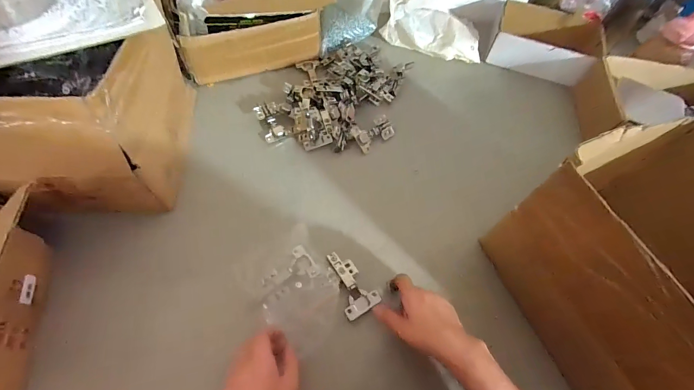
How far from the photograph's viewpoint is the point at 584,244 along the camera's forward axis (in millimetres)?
383

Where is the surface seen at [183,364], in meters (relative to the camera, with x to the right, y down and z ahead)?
(-0.269, 0.278, 0.532)

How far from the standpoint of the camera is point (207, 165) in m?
0.629

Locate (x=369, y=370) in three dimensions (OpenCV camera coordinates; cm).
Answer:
(3.3, 25.9, 47.7)

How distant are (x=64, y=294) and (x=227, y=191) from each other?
0.934ft

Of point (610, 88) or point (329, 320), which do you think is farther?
point (610, 88)

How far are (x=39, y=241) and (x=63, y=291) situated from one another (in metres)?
0.083

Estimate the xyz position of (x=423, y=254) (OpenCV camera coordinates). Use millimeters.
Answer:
(147, 114, 617)

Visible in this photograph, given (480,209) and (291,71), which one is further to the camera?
(291,71)

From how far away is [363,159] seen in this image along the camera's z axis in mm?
681

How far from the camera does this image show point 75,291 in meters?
0.498

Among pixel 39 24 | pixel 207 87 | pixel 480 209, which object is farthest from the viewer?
pixel 207 87

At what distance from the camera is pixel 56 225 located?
507mm

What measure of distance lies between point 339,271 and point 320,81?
1.502ft

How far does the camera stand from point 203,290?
57.7 centimetres

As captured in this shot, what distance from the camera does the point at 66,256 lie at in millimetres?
504

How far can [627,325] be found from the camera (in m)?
0.354

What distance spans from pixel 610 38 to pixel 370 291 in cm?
97.1

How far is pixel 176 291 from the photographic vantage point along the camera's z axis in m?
0.566

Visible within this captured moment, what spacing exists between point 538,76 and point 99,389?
109.9cm

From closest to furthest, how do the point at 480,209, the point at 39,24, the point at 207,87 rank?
the point at 39,24, the point at 480,209, the point at 207,87

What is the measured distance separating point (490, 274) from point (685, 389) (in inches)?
10.35
